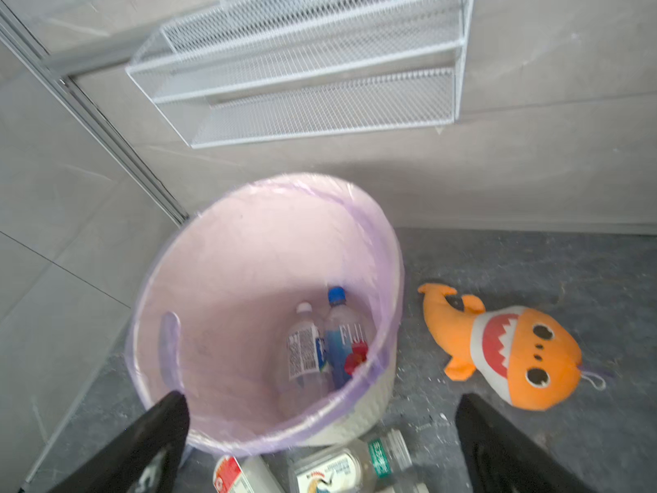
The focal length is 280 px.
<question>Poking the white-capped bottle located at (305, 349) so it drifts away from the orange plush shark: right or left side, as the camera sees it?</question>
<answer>right</answer>
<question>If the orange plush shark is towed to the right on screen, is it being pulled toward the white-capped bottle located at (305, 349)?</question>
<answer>no</answer>
